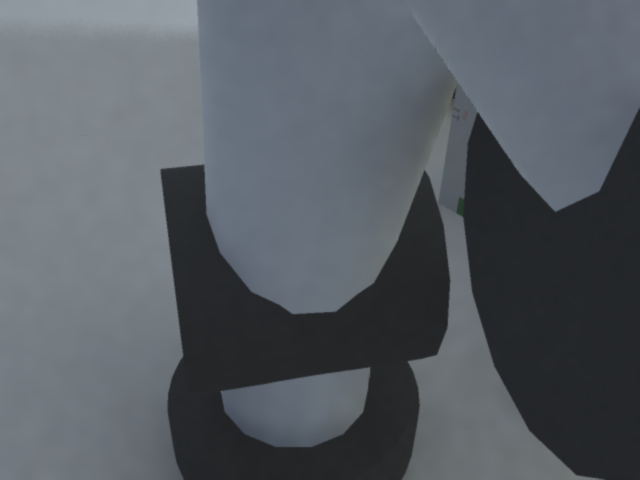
Q1. Tell me how far into the scene the surface at (364, 278) sits, measured from the camera.
[A] 10.7 inches
[B] 15.8 inches
A1. A

Q2. What depth does the camera see the surface at (200, 455) at?
[A] 112.4 inches
[B] 27.2 inches
[C] 55.3 inches
[D] 13.4 inches
A2. D

Q3. Which would the camera see as farther away: the surface at (185, 431) or the surface at (470, 401)?
[A] the surface at (185, 431)
[B] the surface at (470, 401)
A3. B

